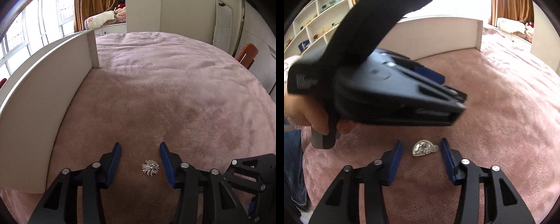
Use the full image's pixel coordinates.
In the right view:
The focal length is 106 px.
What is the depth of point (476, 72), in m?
0.173
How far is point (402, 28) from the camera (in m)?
0.142
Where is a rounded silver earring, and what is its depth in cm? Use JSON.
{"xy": [424, 148], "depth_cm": 11.3}
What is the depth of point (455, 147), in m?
0.114
